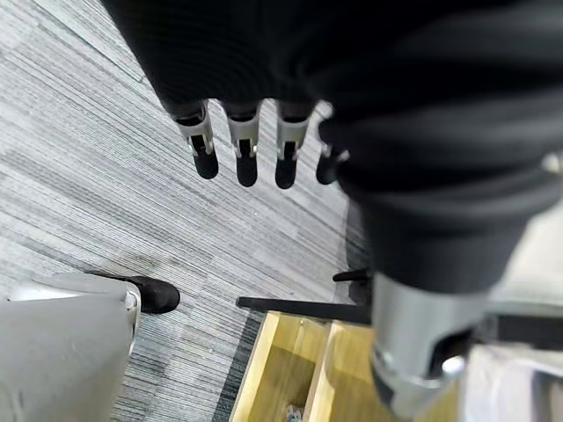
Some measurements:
3D distance between point (104,262) and point (159,241) (millimetres) = 101
point (133,168) z distance from camera (millimetres) = 559
point (254,209) z-depth (millimetres) = 696
sensor-to-point (54,391) distance (millimetres) = 119
